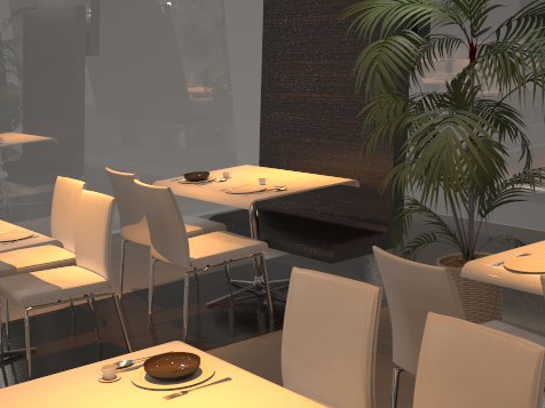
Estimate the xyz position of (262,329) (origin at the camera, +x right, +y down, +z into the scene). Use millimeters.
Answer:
(-56, 701, 5655)

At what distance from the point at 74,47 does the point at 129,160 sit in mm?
1037

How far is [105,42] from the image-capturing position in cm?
807

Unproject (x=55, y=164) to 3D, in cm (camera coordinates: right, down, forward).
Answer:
(-172, -32, 793)

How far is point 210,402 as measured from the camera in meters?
2.71

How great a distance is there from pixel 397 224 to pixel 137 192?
1.53 m

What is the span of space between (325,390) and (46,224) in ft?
16.5

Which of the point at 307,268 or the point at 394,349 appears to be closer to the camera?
the point at 394,349

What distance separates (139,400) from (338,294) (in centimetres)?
82

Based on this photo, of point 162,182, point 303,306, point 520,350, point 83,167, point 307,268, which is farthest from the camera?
point 83,167

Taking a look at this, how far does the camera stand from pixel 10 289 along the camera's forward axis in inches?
200

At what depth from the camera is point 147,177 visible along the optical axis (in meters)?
8.42

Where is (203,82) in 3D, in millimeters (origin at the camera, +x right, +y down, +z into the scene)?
(-595, -1039, 8628)

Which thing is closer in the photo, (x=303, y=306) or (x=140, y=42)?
(x=303, y=306)

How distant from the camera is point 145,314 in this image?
6.11m

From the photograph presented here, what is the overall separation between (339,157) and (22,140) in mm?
2734

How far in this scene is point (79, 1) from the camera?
7900mm

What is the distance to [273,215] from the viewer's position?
6793 millimetres

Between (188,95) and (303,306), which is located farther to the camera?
(188,95)

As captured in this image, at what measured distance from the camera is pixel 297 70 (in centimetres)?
671

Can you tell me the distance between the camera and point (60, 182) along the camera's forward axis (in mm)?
6029

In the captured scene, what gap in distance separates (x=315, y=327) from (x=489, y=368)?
819 mm

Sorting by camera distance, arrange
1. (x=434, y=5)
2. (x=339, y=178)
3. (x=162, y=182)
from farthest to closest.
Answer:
(x=162, y=182) > (x=339, y=178) > (x=434, y=5)
